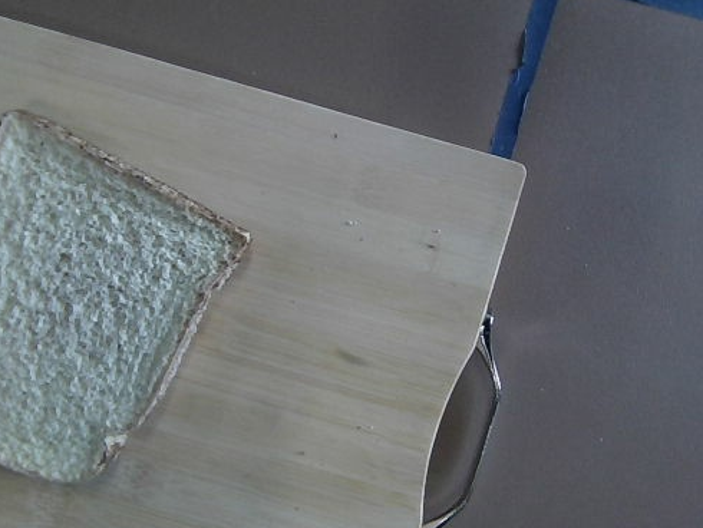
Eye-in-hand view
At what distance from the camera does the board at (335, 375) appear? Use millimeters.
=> about 286 mm
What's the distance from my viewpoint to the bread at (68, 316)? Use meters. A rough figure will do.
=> about 0.28 m
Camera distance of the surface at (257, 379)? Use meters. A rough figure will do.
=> about 0.29 m
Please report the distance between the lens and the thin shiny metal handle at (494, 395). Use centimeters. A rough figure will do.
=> about 30 cm
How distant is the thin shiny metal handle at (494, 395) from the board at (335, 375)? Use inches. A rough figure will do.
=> about 3 in
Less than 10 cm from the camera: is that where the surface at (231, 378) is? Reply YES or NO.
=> NO
